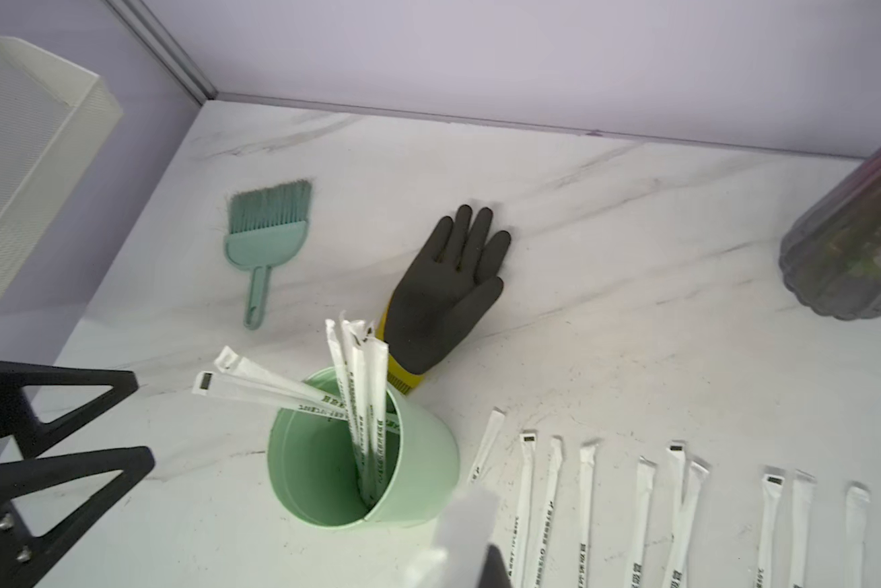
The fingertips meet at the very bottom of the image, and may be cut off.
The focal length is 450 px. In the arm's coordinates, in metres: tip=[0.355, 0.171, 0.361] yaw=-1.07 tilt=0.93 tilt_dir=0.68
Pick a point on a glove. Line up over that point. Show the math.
Glove: pixel (448, 291)
Spot straight below the gripper: (554, 553)
Offset right in the picture ≈ -0.094 m
Offset up in the picture ≈ 0.236 m
Picture right, in the arm's axes = (cos(yaw), sin(yaw)) = (cos(-1.07), sin(-1.07)) = (0.480, -0.877)
Picture up, in the arm's axes = (-sin(yaw), cos(yaw)) = (0.877, 0.480)
Move = offset right * picture right + offset up * picture up = -0.094 * (0.480, -0.877) + 0.236 * (0.877, 0.480) = (0.162, 0.196) m
Target = tip + move = (0.355, 0.171) + (0.162, 0.196) = (0.517, 0.367) m
Distance to move = sqrt(0.162^2 + 0.196^2) = 0.254 m
Lined up to begin with (within 0.02 m)? 0.254 >= 0.02, so no
